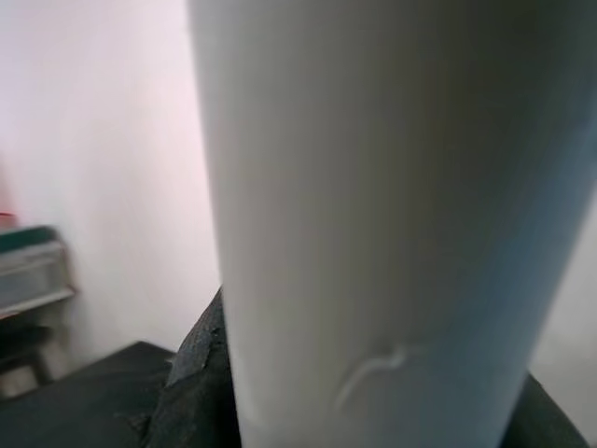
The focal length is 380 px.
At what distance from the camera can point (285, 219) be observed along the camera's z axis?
5.9 centimetres

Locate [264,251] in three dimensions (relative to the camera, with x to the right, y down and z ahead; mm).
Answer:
(-6, 4, 62)

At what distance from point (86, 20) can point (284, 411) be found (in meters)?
0.929

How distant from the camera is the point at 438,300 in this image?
58 millimetres

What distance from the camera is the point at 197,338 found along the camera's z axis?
0.073m

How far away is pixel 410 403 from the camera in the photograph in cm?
5.7

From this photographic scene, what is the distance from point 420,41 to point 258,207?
0.033m

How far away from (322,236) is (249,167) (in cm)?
1.7

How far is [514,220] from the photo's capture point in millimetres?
65

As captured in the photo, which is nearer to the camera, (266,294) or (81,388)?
(266,294)

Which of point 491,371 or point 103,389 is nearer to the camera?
point 491,371

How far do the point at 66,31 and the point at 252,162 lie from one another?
96.3 cm

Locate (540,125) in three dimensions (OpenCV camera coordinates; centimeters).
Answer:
(3.7, -1.5, 5.8)

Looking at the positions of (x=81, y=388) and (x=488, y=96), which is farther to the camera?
(x=81, y=388)

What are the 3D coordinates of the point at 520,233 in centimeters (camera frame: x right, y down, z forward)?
(5.0, 0.2, 8.7)

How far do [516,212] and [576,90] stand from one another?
0.88 inches

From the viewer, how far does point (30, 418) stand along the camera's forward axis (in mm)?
726

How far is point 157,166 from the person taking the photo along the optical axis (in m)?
0.727

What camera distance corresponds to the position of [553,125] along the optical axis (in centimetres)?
6.1

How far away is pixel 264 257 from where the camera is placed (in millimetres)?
62
